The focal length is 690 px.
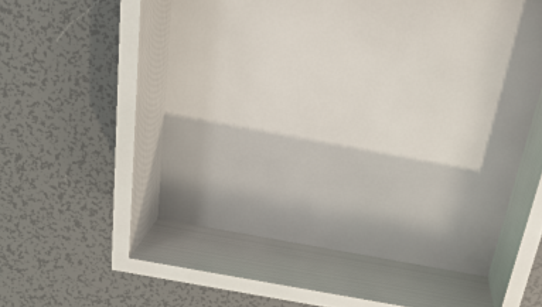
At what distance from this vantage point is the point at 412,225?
0.858ft

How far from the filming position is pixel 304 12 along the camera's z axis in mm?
239

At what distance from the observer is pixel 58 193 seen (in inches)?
11.29

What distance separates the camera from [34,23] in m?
0.262

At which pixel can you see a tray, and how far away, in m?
(341, 111), 0.250 m

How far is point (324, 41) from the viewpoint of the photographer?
242 millimetres

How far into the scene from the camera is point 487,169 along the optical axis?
0.813 feet
